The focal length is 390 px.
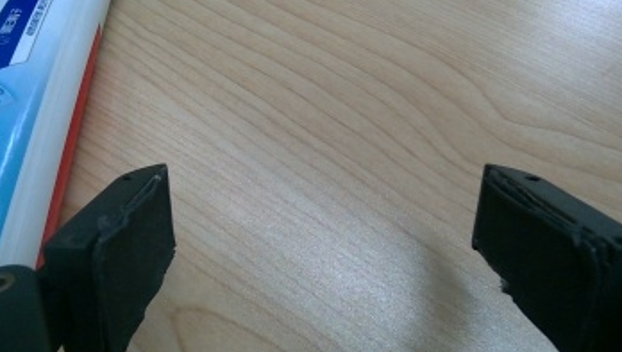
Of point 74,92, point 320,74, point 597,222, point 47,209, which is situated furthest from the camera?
point 320,74

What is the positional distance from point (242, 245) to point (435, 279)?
2.28 inches

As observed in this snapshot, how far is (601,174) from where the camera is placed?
13.4 centimetres

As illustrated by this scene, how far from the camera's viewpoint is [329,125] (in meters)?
0.14

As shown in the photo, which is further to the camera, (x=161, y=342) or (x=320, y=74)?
(x=320, y=74)

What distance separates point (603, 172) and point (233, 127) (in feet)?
0.42

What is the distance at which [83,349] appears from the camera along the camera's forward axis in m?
0.06

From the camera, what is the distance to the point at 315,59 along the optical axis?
6.16 inches

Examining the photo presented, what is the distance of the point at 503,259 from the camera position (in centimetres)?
8.5

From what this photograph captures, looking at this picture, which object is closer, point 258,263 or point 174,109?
point 258,263

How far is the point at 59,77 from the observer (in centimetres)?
11.9

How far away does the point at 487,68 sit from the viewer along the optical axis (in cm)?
15.6

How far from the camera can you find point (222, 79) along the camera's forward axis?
15.0cm

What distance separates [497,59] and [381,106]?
0.05 metres

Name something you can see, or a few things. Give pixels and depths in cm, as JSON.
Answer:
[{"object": "tube", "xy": [0, 117], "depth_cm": 10.0}]

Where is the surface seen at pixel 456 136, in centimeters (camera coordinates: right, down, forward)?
(5.1, -1.4, 14.0)

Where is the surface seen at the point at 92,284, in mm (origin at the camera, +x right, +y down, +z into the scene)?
(-35, 17, 61)

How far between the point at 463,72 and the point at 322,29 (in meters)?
0.06
